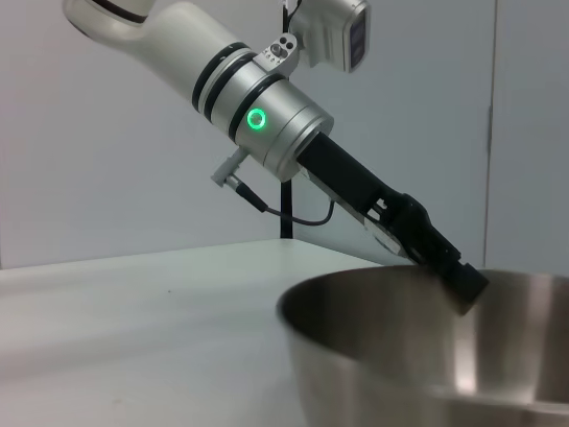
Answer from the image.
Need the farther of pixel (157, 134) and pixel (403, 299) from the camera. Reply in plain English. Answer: Given pixel (157, 134) and pixel (403, 299), the farther one from the lens is pixel (157, 134).
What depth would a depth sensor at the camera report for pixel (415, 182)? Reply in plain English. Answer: By my estimate, pixel (415, 182) is 30 inches from the camera.
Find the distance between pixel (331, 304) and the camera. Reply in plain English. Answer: From where the picture was taken, pixel (331, 304) is about 15 inches away.
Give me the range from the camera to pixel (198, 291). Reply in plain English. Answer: The z-distance from the camera to pixel (198, 291) is 27 inches.
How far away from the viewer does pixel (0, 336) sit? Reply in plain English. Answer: The image puts pixel (0, 336) at a depth of 22 inches.
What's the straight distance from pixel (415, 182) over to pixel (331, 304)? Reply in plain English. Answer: The direct distance between pixel (415, 182) and pixel (331, 304) works out to 16 inches.
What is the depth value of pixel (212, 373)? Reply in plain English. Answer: The image puts pixel (212, 373) at a depth of 18 inches.
